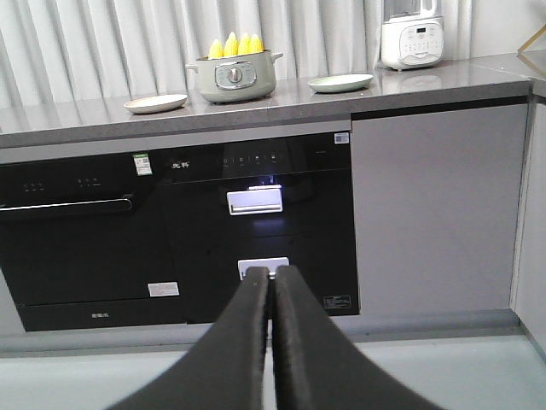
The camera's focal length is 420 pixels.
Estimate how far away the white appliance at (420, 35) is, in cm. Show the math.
True span ≈ 20.4 cm
Endpoints: (382, 35), (443, 35)
Span in the image = 443 - 382 = 61 px
Distance = focal length * true span / span in the image = 420 * 20.4 / 61 = 140.5 cm
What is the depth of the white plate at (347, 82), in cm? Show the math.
True span ≈ 18.7 cm
Endpoints: (310, 86), (370, 80)
Span in the image = sqrt((370 - 310)^2 + (86 - 80)^2) = 60 px
Distance = focal length * true span / span in the image = 420 * 18.7 / 60 = 130.9 cm
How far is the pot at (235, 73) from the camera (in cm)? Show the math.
True span ≈ 12.4 cm
Endpoints: (234, 55), (238, 100)
Span in the image = sqrt((238 - 234)^2 + (100 - 55)^2) = 45 px
Distance = focal length * true span / span in the image = 420 * 12.4 / 45 = 115.7 cm
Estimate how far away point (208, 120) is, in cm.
118.5
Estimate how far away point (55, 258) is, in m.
1.405
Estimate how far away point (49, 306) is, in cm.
148.7
